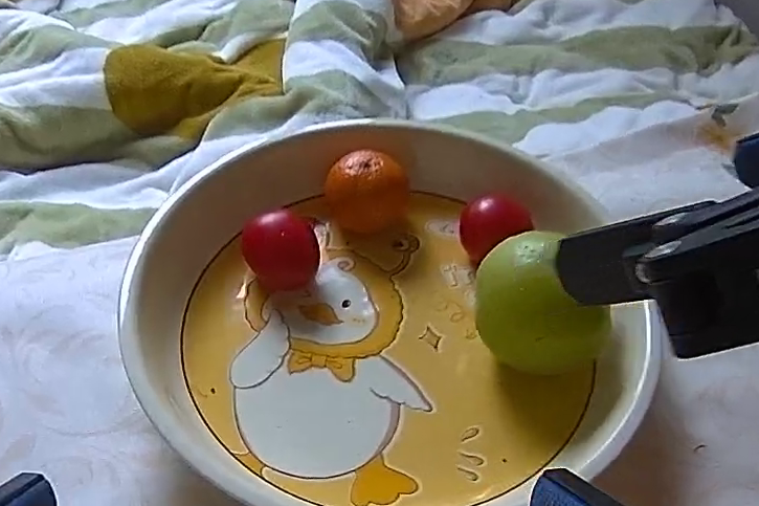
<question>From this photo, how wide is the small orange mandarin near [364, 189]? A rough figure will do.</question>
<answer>about 35 millimetres</answer>
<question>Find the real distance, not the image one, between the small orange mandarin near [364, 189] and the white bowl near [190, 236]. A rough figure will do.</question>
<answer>about 73 millimetres</answer>
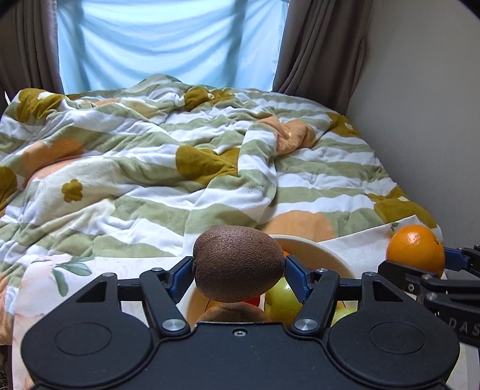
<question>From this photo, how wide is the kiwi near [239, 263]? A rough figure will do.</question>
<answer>about 52 millimetres</answer>
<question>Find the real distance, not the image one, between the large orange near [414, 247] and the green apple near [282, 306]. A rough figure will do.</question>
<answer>about 115 millimetres</answer>
